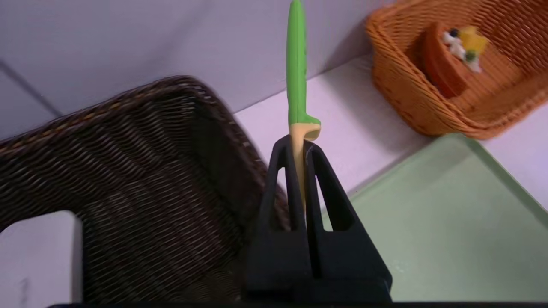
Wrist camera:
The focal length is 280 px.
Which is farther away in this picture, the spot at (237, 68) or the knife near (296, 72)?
spot at (237, 68)
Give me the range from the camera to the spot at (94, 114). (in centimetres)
22.4
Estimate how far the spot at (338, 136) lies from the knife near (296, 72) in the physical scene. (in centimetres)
24.4
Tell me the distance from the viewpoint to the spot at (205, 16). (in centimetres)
21.8
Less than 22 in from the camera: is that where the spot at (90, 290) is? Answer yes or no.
Yes.
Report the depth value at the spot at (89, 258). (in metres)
0.263
